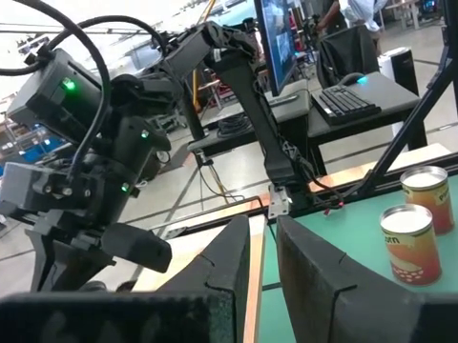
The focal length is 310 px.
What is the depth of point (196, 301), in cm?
3.5
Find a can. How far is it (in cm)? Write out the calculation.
Pixel: (406, 223)
Edges: (403, 205), (417, 285)
Apparent size = sqrt((417 - 403)^2 + (285 - 205)^2) = 81 px
Physical size ≈ 11.5 cm
Distance from the camera = focal length * physical size / apparent size = 310 * 11.5 / 81 = 44.0 cm
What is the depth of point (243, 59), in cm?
54.4
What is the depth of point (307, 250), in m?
0.077
